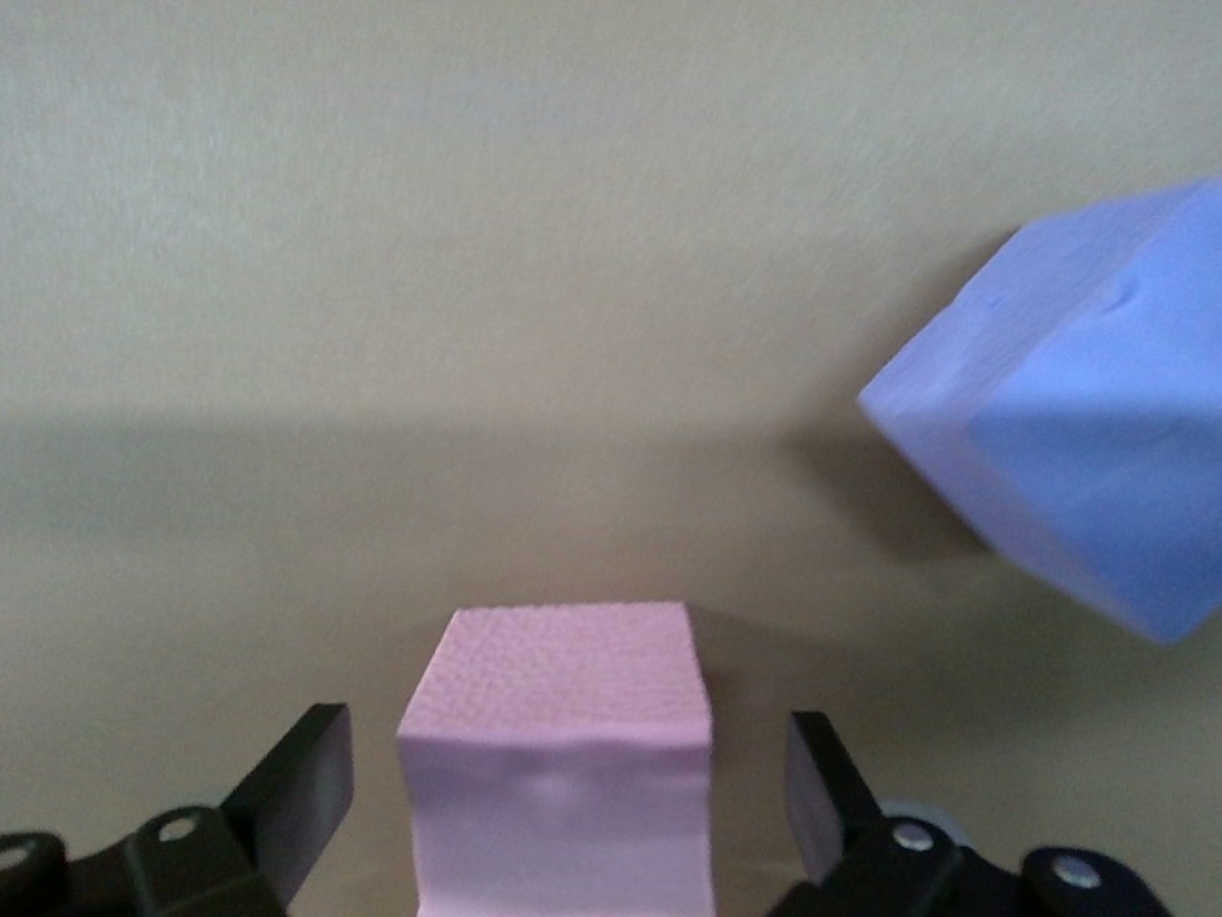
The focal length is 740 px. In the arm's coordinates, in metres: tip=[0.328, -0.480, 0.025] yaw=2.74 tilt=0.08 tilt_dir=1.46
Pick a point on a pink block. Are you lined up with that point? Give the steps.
Pink block: at (564, 755)
Where the gripper would land: (570, 746)
Gap right in the picture ≈ 0.000 m
Gap up in the picture ≈ 0.015 m
Picture right, in the arm's axes = (cos(yaw), sin(yaw)) = (cos(2.74), sin(2.74)) = (-0.920, 0.391)
Picture up, in the arm's axes = (-sin(yaw), cos(yaw)) = (-0.391, -0.920)
Move = gap right × picture right + gap up × picture up = 0.000 × (-0.920, 0.391) + 0.015 × (-0.391, -0.920) = (-0.006, -0.014) m
Goal = tip + move = (0.328, -0.480) + (-0.006, -0.014) = (0.322, -0.494) m
Length of the move = √((-0.006)² + (-0.014)²) = 0.015 m
Lined up (within 0.02 m)? 0.015 < 0.02, so yes
